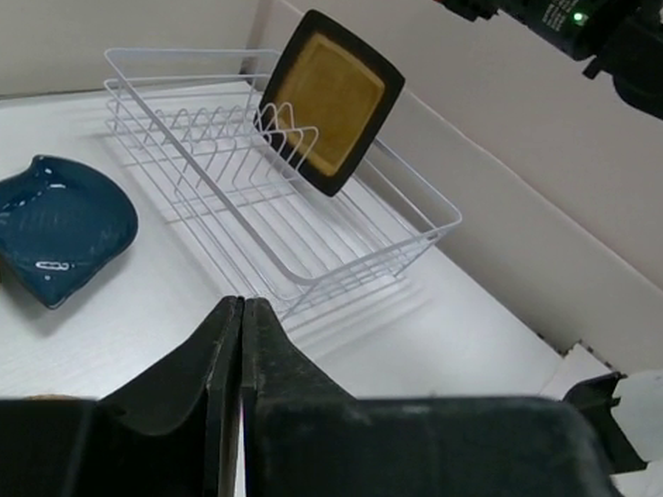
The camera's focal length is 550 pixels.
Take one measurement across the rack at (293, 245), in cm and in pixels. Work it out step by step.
Physical size ≈ 52.6 cm
Opposite edges: (120, 49), (383, 285)
Size in the image = √((383 − 120)² + (285 − 49)²) = 353 px
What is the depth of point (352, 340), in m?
0.632
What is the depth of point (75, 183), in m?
0.613
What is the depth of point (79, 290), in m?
0.542
